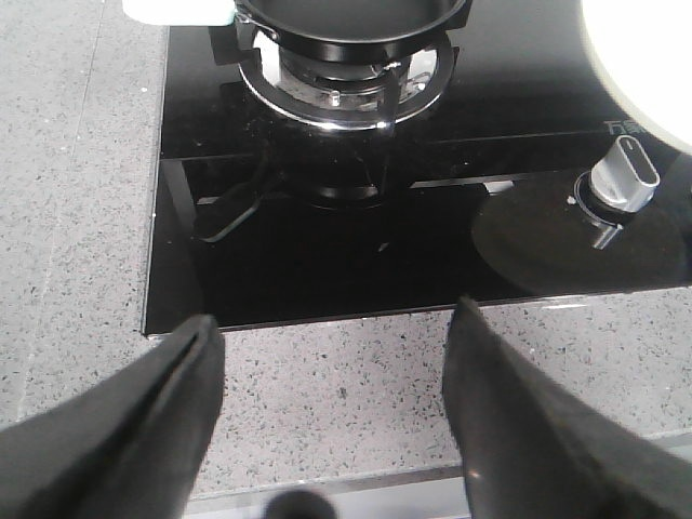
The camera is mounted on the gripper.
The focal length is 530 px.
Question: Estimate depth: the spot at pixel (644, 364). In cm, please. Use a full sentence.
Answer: Along the camera's viewing axis, the spot at pixel (644, 364) is 30.8 cm out.

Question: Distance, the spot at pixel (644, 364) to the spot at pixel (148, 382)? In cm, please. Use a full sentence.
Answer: The segment joining the spot at pixel (644, 364) and the spot at pixel (148, 382) has a length of 30.7 cm.

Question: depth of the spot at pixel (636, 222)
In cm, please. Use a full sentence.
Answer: The distance from the camera to the spot at pixel (636, 222) is 36.3 cm.

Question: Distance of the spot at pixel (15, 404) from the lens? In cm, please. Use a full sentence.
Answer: The camera depth at the spot at pixel (15, 404) is 28.1 cm.

